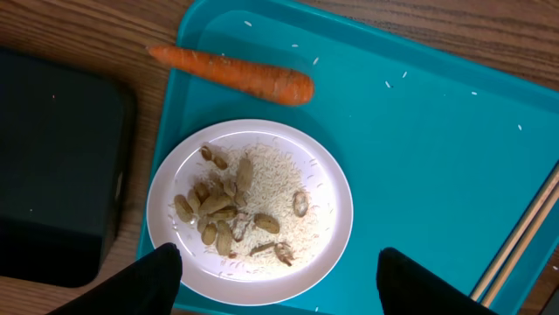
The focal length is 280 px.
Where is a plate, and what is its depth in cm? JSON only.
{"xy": [253, 284], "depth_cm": 29.1}
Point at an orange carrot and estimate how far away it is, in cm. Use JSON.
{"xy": [278, 84], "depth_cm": 22.0}
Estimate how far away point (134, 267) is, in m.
0.073
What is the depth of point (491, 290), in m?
0.321
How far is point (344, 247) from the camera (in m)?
0.273
